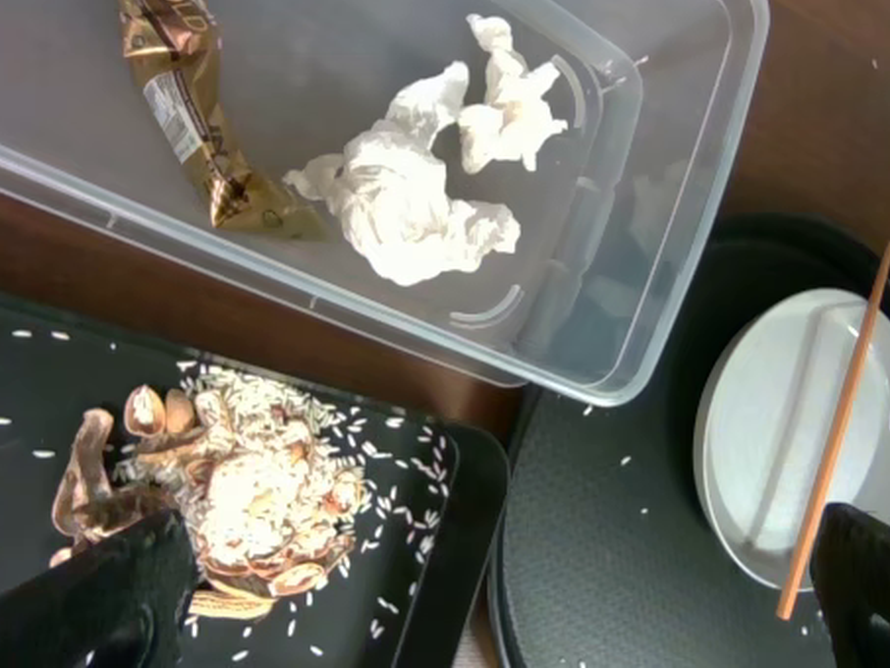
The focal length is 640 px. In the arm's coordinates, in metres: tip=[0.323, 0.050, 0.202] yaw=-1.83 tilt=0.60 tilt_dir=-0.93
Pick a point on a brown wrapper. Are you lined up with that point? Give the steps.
Brown wrapper: pixel (167, 22)
Spot straight below the gripper: (325, 390)
Offset right in the image ≈ -0.061 m
Offset up in the image ≈ 0.141 m
Image right, in the arm's axes = (cos(yaw), sin(yaw)) = (cos(-1.83), sin(-1.83)) = (-0.256, -0.967)
Image up, in the arm's axes = (-sin(yaw), cos(yaw)) = (0.967, -0.256)
Move = offset right · image right + offset up · image up = -0.061 · (-0.256, -0.967) + 0.141 · (0.967, -0.256) = (0.152, 0.023) m
New position = tip + move = (0.323, 0.050) + (0.152, 0.023) = (0.475, 0.073) m
Distance to move = √(0.152² + 0.023²) = 0.154 m
Lined up (within 0.02 m)? 0.154 ≥ 0.02, so no
